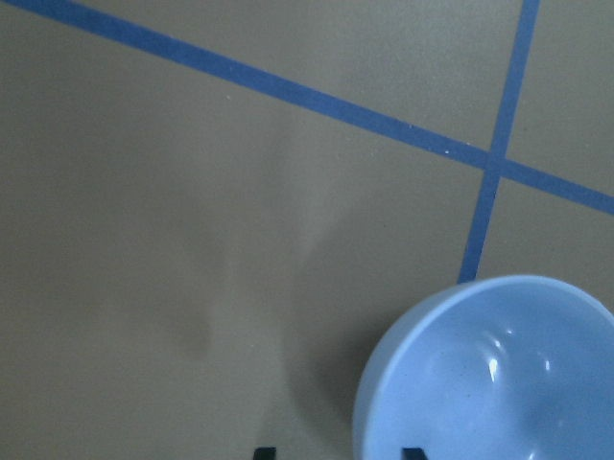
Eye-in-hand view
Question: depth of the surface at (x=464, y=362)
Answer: Around 223 mm.

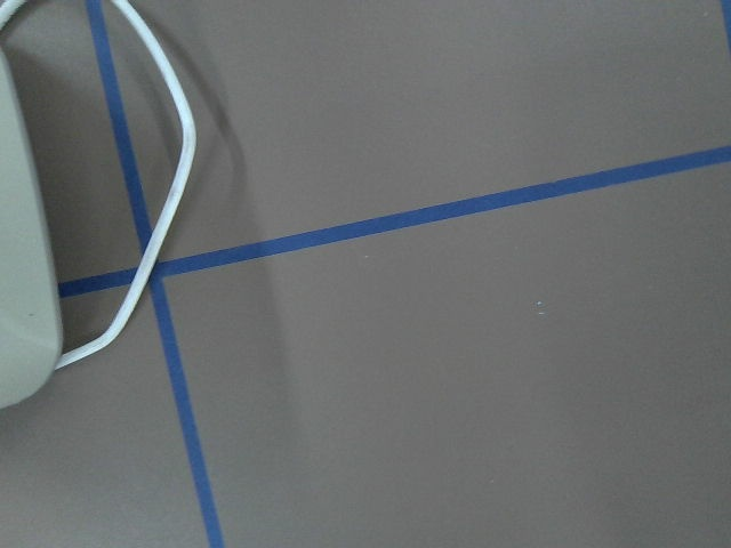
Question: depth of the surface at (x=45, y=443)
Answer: Around 367 mm.

